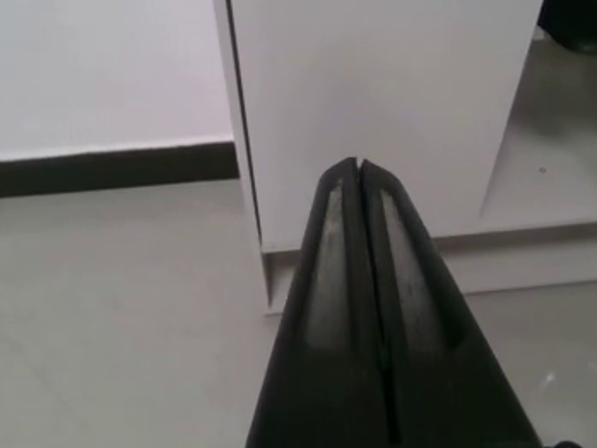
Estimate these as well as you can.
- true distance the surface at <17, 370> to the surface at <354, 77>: 46 cm.
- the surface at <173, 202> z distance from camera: 72 cm.
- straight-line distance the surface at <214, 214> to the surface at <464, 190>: 33 cm.
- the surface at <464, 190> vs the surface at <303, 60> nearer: The surface at <303, 60>.
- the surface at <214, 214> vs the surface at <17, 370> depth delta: 12 cm.
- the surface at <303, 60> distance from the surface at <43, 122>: 41 cm.
